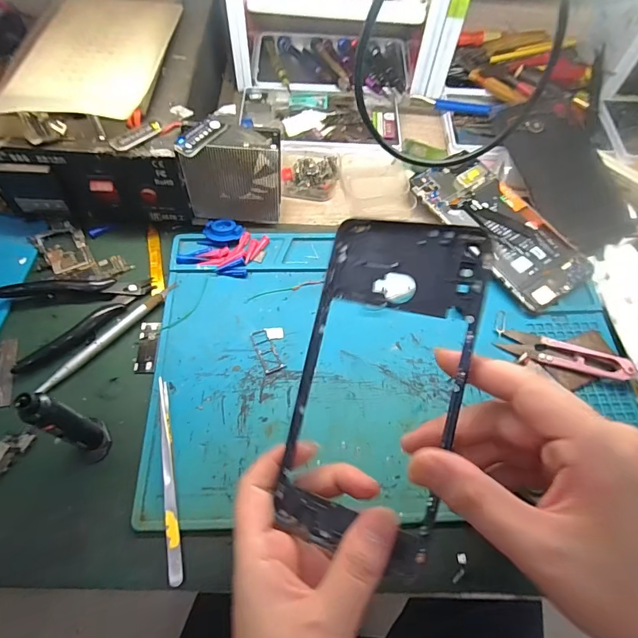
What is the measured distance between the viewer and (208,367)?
32.8 centimetres

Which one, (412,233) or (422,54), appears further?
(422,54)

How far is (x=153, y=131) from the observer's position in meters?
0.33

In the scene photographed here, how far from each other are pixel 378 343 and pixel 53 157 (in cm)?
29.4

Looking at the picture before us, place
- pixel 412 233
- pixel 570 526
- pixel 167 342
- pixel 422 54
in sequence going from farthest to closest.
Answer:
pixel 422 54, pixel 167 342, pixel 412 233, pixel 570 526

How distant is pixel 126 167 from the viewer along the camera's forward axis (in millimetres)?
325

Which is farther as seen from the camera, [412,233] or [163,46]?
[163,46]

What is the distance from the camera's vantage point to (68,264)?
0.36 meters

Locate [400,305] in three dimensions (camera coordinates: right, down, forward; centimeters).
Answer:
(4.3, -0.7, 22.3)

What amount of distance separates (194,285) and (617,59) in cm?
51.4

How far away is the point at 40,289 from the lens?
0.35 meters

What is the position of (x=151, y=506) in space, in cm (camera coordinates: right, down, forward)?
(-11.4, 12.7, 27.5)

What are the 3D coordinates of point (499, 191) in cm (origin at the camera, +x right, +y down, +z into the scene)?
(17.3, -12.2, 40.6)

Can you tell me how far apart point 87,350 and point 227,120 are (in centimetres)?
21.4

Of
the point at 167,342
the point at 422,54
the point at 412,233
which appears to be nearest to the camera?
the point at 412,233

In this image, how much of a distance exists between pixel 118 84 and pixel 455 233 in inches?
11.19

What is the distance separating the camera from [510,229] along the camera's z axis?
0.39 meters

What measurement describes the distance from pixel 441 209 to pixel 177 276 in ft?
0.82

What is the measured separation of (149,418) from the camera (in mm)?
303

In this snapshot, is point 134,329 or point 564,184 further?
point 564,184

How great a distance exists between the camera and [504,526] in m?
0.17

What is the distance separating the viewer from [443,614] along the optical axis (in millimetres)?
442

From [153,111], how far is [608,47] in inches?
19.43
